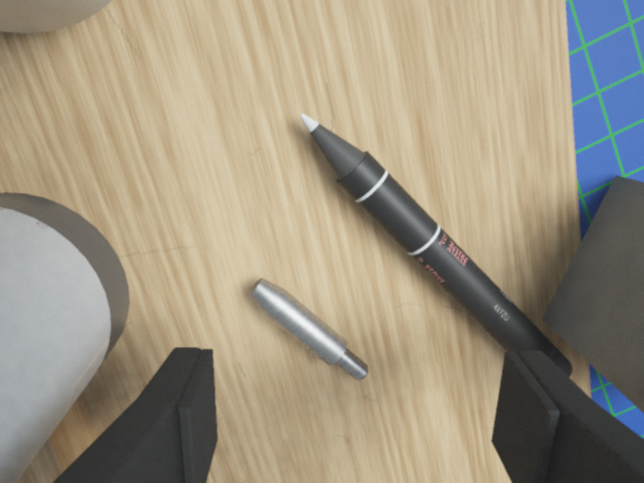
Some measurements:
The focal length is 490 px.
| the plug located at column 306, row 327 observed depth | 13 cm |
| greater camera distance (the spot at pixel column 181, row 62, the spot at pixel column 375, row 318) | the spot at pixel column 375, row 318 |
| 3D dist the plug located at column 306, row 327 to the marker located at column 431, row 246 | 4 cm |
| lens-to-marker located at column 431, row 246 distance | 13 cm |
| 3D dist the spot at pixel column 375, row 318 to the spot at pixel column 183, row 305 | 6 cm |
